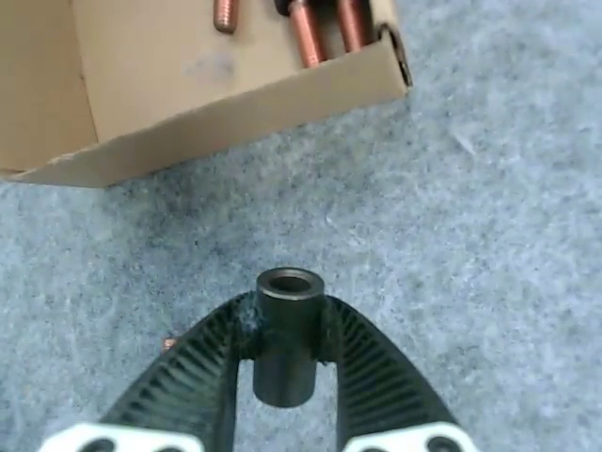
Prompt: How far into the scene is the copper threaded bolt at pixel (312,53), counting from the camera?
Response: 15.6 centimeters

